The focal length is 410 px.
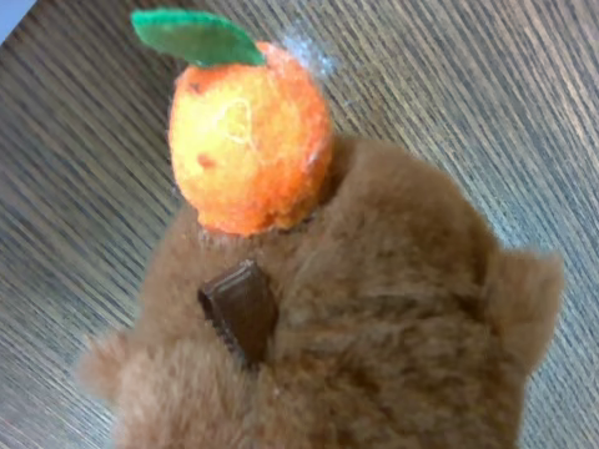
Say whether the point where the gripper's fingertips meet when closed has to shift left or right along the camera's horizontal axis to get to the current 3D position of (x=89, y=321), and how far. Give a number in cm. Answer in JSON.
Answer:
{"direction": "left", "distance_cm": 6.1}

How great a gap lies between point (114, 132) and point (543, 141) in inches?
3.88

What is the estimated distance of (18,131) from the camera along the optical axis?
0.093 meters

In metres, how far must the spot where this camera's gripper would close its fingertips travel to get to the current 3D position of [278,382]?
0.043

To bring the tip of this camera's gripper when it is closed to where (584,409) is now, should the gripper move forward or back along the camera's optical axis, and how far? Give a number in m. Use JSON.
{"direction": "forward", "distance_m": 0.024}

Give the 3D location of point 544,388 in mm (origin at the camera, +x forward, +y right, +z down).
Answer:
(116, 73, 49)

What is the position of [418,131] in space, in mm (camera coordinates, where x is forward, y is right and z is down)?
(91, 27, -21)

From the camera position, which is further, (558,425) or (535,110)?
(558,425)

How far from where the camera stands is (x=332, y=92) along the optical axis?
8.8 centimetres

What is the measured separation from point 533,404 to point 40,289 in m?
0.143

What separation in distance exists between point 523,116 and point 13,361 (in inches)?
5.78

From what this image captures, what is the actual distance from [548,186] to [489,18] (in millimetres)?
42

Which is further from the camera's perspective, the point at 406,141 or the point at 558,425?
the point at 558,425

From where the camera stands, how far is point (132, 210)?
99 mm

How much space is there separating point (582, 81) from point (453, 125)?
0.030m

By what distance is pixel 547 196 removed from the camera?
0.314 feet

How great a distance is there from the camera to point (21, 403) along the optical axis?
0.121 m

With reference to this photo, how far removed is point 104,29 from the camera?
8.5 cm

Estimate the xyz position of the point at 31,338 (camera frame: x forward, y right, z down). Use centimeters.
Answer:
(11.3, -7.2, 3.1)

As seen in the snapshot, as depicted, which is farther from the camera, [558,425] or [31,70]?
[558,425]

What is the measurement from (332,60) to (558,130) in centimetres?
5.5

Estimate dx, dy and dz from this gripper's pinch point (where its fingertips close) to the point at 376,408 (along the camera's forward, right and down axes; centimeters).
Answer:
(-4.2, 0.5, -1.0)

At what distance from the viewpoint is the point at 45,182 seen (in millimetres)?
97

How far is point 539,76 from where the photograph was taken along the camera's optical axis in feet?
0.282

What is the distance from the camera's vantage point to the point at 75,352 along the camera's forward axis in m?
0.114
